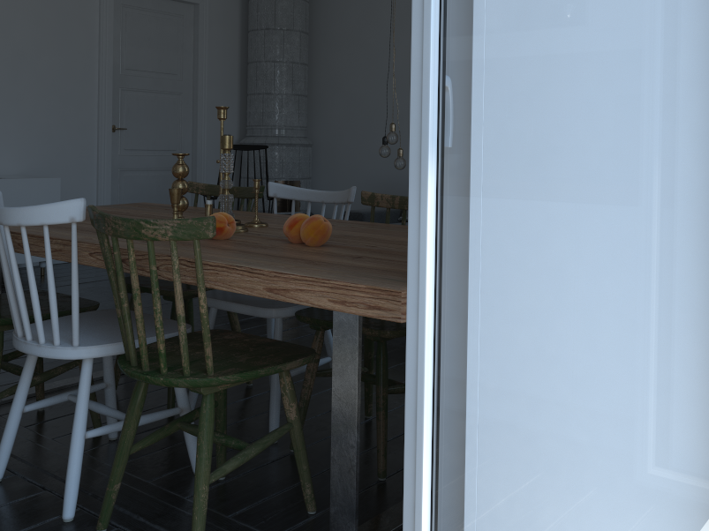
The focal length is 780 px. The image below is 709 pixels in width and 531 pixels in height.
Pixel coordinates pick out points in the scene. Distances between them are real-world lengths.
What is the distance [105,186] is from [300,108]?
2003mm

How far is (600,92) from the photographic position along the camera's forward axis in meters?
16.2

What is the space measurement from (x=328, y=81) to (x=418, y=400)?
674cm

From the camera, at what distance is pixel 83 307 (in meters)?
2.66

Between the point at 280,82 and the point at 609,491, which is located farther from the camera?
the point at 609,491

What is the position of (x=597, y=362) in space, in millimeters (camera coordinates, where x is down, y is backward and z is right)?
(1975, -16209, 5003)

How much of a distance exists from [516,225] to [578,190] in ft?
5.10

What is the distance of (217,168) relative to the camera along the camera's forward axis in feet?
25.3

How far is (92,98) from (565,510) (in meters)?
12.6

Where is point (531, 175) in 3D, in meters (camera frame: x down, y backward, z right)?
(-1.90, -16.40, 3.78)

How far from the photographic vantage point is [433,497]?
8.00m

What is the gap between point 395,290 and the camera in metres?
1.48

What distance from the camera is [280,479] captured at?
2.42 m

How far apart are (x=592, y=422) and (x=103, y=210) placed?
14.4m

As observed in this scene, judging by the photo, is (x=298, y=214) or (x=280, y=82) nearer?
(x=298, y=214)

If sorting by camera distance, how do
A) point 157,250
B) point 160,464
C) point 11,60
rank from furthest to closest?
point 11,60 → point 160,464 → point 157,250

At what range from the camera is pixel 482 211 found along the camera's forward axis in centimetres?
1633

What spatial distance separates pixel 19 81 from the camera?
6.09 meters

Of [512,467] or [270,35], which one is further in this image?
[512,467]

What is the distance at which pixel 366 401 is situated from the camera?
2.91 metres

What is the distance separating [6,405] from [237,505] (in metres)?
1.28

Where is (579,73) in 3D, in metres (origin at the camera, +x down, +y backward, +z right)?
(-4.10, -16.14, 4.84)

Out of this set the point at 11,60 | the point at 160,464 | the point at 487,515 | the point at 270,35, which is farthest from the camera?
the point at 487,515
